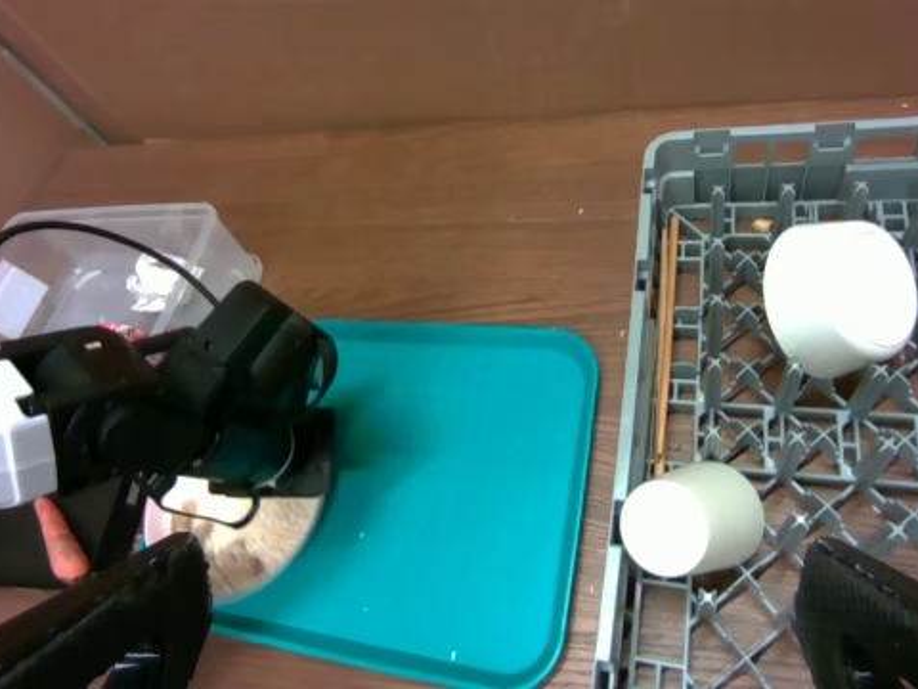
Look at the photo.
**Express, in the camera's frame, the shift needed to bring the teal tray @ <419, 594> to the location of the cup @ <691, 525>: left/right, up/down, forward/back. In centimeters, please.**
right by 18.0, up by 9.7 and back by 13.8

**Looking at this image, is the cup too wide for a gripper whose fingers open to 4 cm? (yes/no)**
yes

